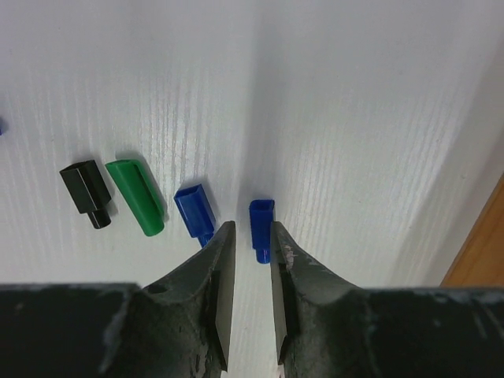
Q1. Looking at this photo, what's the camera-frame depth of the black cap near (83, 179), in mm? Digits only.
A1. 144

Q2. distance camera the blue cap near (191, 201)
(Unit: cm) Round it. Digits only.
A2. 15

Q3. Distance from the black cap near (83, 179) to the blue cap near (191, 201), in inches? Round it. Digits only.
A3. 2

